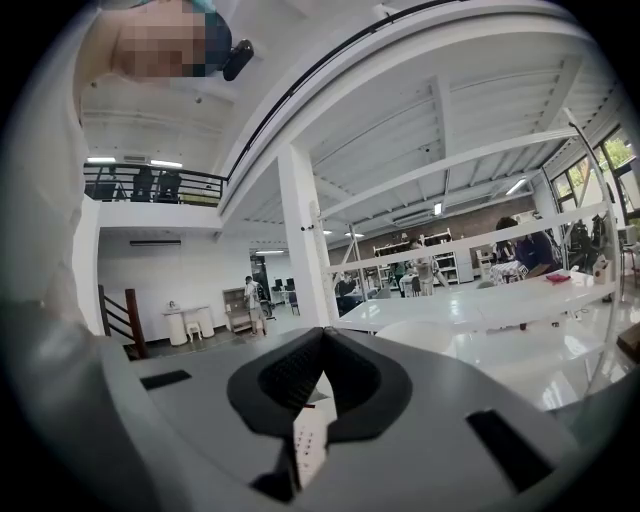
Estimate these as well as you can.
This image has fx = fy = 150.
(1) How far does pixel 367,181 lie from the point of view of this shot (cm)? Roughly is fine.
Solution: Approx. 259 cm
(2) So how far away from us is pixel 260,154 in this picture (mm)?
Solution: Approx. 1572 mm
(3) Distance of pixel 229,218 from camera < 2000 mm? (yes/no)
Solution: No
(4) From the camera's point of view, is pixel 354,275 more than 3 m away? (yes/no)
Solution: Yes
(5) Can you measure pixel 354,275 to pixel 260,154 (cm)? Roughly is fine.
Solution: Approx. 491 cm
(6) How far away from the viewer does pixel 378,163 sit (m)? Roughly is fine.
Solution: Approx. 2.07 m
